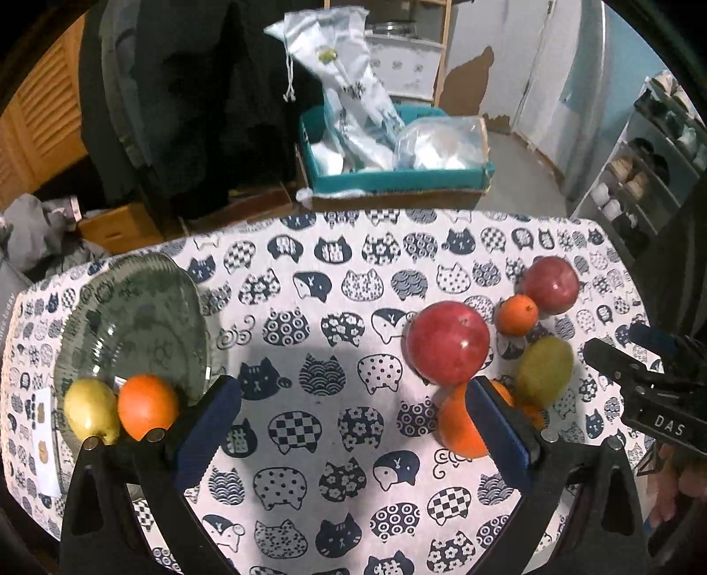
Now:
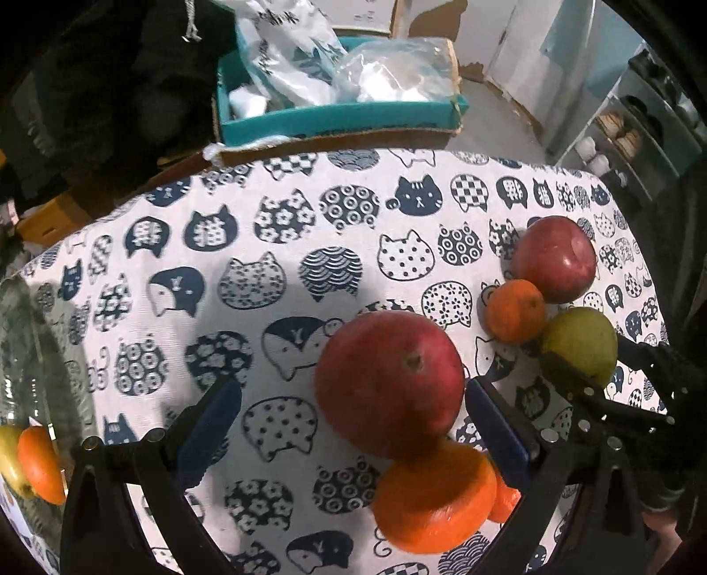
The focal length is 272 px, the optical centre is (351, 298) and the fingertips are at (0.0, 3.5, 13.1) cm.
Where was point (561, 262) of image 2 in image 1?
[552, 287]
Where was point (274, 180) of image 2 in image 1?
[373, 224]
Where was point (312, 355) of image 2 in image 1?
[400, 330]
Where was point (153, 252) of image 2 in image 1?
[293, 259]
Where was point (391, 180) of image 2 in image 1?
[444, 231]
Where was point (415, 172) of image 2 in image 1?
[458, 226]
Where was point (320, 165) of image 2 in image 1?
[401, 218]
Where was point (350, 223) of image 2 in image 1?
[420, 256]
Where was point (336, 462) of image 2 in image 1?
[412, 399]
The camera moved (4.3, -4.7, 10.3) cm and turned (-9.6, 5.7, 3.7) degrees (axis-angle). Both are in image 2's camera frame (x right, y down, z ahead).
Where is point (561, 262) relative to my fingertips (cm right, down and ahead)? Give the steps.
Same point in image 1: (552, 287)
Lens distortion: too large to triangulate
Estimated depth ≈ 14.4 cm
Right of the camera ≈ 14.4 cm
Down from the camera ≈ -2.5 cm
Offset = (right, down, depth) − fingertips = (14.4, -2.5, 14.4) − (0.0, 3.5, 13.1) = (14.4, -6.0, 1.3) cm
Is that point where the fingertips would close? no
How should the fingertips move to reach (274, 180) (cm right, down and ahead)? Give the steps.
Same point in image 1: (373, 224)
Lens distortion: too large to triangulate
Estimated depth ≈ 17.2 cm
Right of the camera ≈ -5.4 cm
Down from the camera ≈ -8.3 cm
Offset = (right, down, depth) − fingertips = (-5.4, -8.3, 17.2) − (0.0, 3.5, 13.1) = (-5.4, -11.8, 4.1) cm
Is that point where the fingertips would close? no
